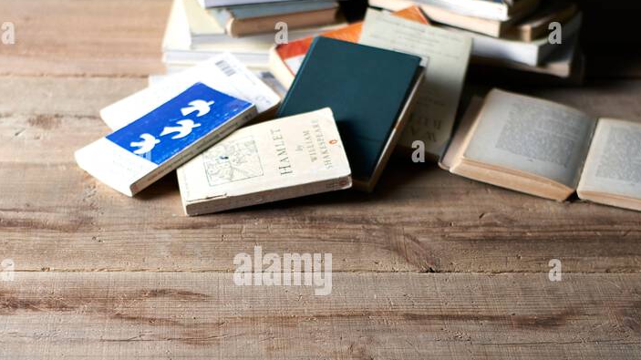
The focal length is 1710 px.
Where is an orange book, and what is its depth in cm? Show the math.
Position in the image: (301, 47)
Endpoints: (269, 66), (418, 8)
Apparent size = sqrt((418 - 269)^2 + (66 - 8)^2) = 160 px
Physical size ≈ 16.3 cm
Depth = focal length * physical size / apparent size = 1710 * 16.3 / 160 = 174.2 cm
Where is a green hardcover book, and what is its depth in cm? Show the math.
Position in the image: (357, 98)
Endpoints: (321, 36), (388, 158)
Apparent size = sqrt((388 - 321)^2 + (158 - 36)^2) = 139 px
Physical size ≈ 13.4 cm
Depth = focal length * physical size / apparent size = 1710 * 13.4 / 139 = 164.8 cm
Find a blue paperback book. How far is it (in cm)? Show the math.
Position in the image: (164, 138)
Endpoints: (88, 172), (252, 103)
Apparent size = sqrt((252 - 88)^2 + (172 - 103)^2) = 178 px
Physical size ≈ 16.8 cm
Depth = focal length * physical size / apparent size = 1710 * 16.8 / 178 = 161.4 cm
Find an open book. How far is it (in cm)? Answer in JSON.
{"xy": [577, 157], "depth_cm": 163.8}
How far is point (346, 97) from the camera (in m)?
1.652
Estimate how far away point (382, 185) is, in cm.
163.2
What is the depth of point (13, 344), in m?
1.443
